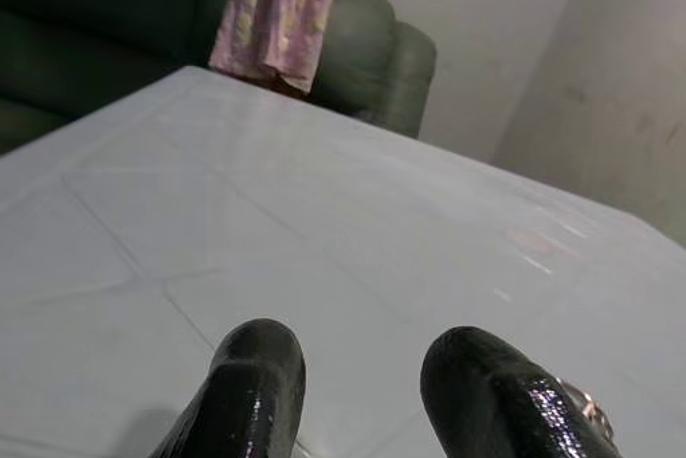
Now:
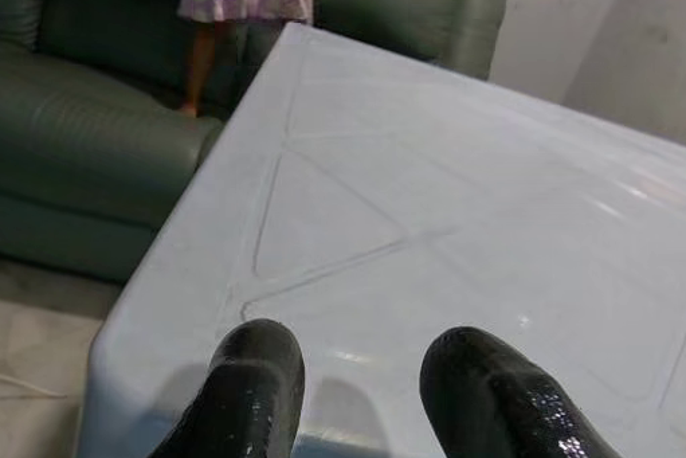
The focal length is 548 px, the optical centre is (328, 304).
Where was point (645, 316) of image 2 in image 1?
hidden
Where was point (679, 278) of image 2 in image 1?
[490, 322]
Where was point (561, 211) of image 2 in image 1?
[388, 253]
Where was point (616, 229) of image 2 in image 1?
[446, 272]
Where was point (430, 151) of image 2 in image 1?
[264, 190]
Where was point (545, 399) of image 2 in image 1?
on the gripper
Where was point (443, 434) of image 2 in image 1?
on the gripper
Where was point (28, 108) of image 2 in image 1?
out of view
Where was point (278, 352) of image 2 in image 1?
on the gripper
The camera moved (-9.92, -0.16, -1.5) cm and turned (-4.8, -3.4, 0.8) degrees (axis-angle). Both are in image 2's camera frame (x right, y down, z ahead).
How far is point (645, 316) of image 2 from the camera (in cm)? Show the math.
In image 1: hidden, so can't triangulate
Depth by eye ≈ 26.7 cm
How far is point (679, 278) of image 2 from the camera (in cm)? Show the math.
In image 1: (490, 322)
Lens distortion: small
Corrected for the turn = (490, 322) rotated by (4.8, 3.4, -0.8) degrees = (526, 273)
Parallax in x = 526 - 679 = -153 px
Pixels from centre = 526 - 328 = 198 px
Depth = (focal length × move right - pixels from centre × move ahead) / parallax = (548 × (-9.92) - 198 × (-1.5)) / (-153) = (-5436.16 - (-297)) / (-153) = -5139.16 / (-153) = 33.6 cm
